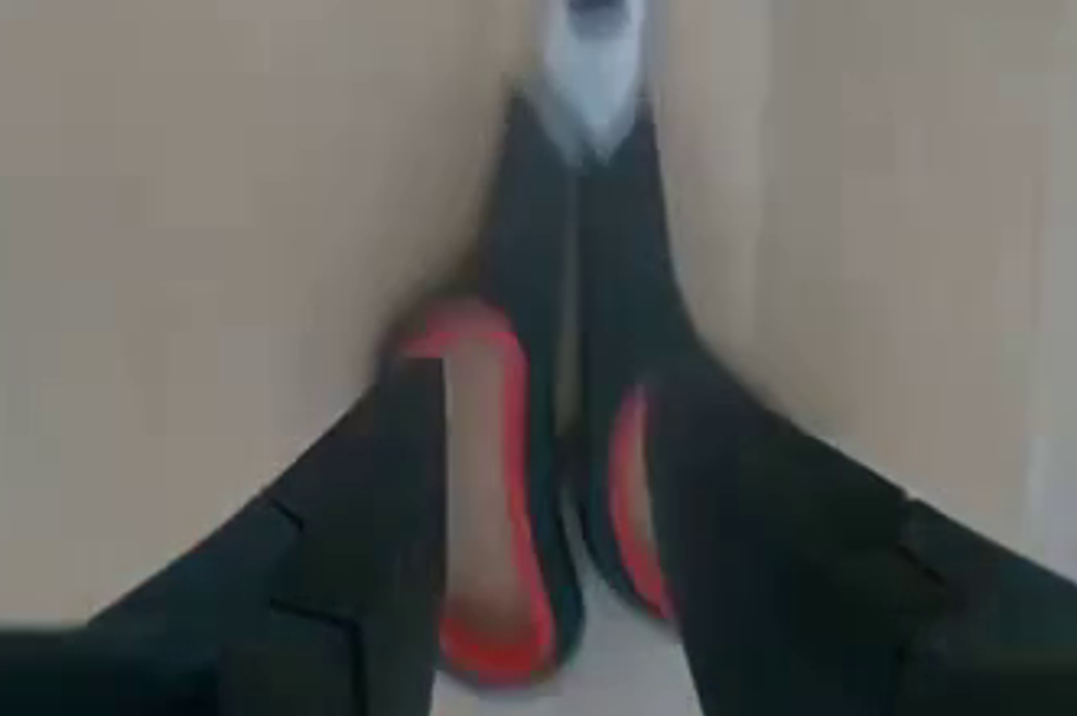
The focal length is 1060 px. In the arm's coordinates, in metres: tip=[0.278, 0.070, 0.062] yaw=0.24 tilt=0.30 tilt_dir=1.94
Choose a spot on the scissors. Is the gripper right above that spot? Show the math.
Scissors: at (551, 356)
Spot straight below the gripper: (507, 331)
Offset right in the image ≈ 0.007 m
Offset up in the image ≈ -0.005 m
Image right, in the arm's axes = (cos(yaw), sin(yaw)) = (cos(0.24), sin(0.24)) = (0.971, 0.238)
Image up, in the arm's axes = (-sin(yaw), cos(yaw)) = (-0.238, 0.971)
Move = offset right × image right + offset up × image up = 0.007 × (0.971, 0.238) + (-0.005) × (-0.238, 0.971) = (0.008, -0.003) m
New position = tip + move = (0.278, 0.070) + (0.008, -0.003) = (0.286, 0.067) m
Distance to move = √(0.008² + (-0.003)²) = 0.009 m
Lined up (within 0.02 m)? 0.009 < 0.02, so yes
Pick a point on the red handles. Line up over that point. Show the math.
Red handles: at (496, 509)
Spot straight below the gripper: (507, 331)
Offset right in the image ≈ -0.002 m
Offset up in the image ≈ -0.032 m
Image right, in the arm's axes = (cos(yaw), sin(yaw)) = (cos(0.24), sin(0.24)) = (0.971, 0.238)
Image up, in the arm's axes = (-sin(yaw), cos(yaw)) = (-0.238, 0.971)
Move = offset right × image right + offset up × image up = -0.002 × (0.971, 0.238) + (-0.032) × (-0.238, 0.971) = (0.006, -0.032) m
New position = tip + move = (0.278, 0.070) + (0.006, -0.032) = (0.284, 0.038) m
Distance to move = √(0.006² + (-0.032)²) = 0.033 m
Lined up already (within 0.02 m)? 0.033 ≥ 0.02, so no
